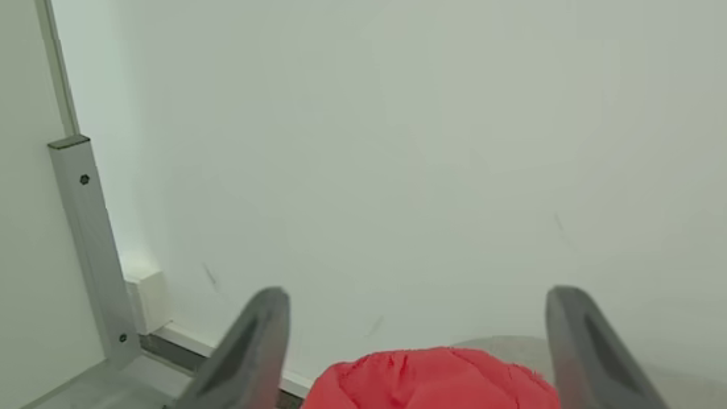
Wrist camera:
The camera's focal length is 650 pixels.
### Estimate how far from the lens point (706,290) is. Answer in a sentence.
The camera sees point (706,290) at a depth of 48.7 centimetres.

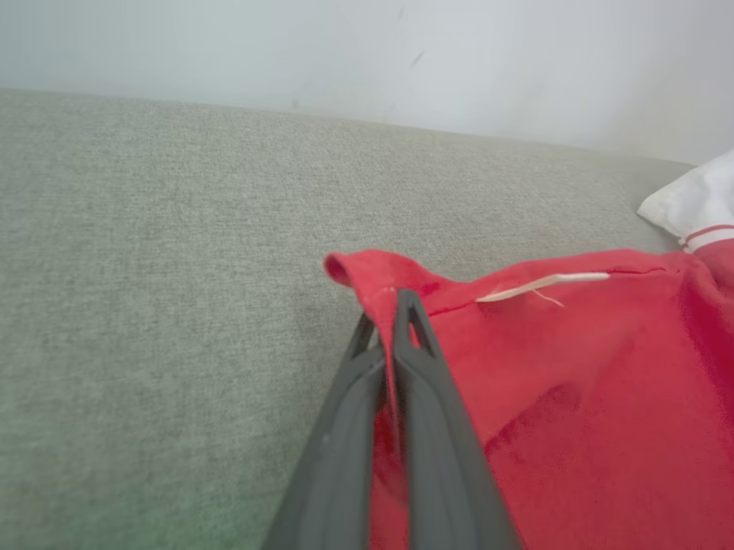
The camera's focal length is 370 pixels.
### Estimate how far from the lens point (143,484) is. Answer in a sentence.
The camera sees point (143,484) at a depth of 8.8 centimetres.

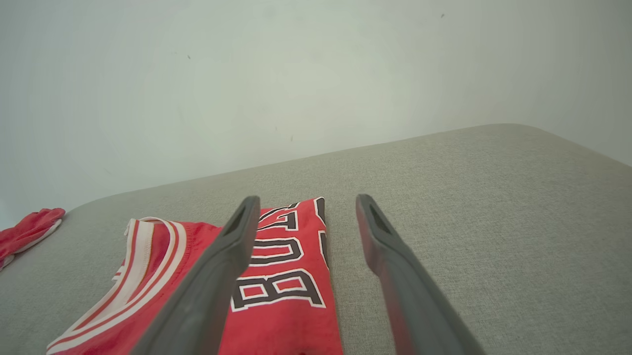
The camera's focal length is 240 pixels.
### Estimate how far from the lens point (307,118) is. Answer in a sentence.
The camera sees point (307,118) at a depth of 61.2 centimetres.

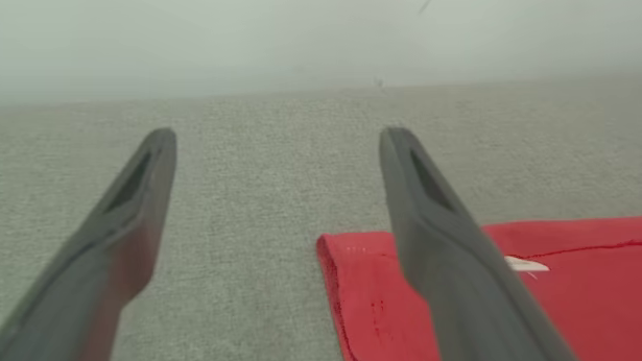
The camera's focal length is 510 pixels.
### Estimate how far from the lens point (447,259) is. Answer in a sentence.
The camera sees point (447,259) at a depth of 8.0 centimetres.

